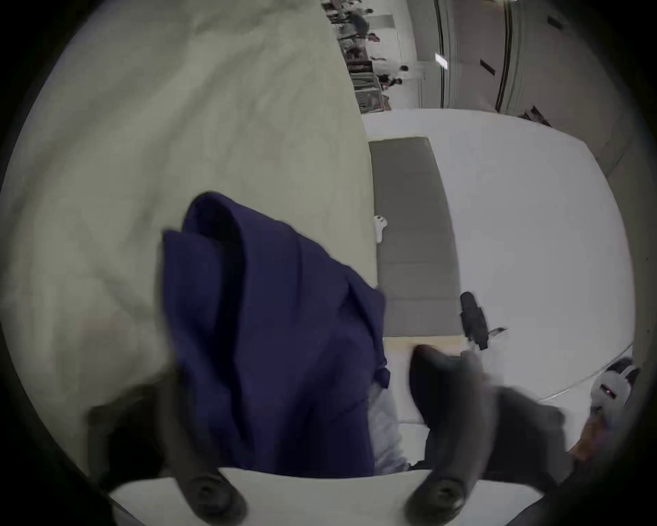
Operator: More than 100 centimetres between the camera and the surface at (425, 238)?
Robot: no
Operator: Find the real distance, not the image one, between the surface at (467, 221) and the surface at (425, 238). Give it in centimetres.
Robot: 28.4 centimetres
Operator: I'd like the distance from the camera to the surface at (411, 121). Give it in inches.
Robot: 43.9 inches
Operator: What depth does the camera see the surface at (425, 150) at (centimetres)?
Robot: 92.0 centimetres
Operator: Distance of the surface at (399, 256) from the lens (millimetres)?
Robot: 838 millimetres
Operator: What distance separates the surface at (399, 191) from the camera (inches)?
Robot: 35.6 inches
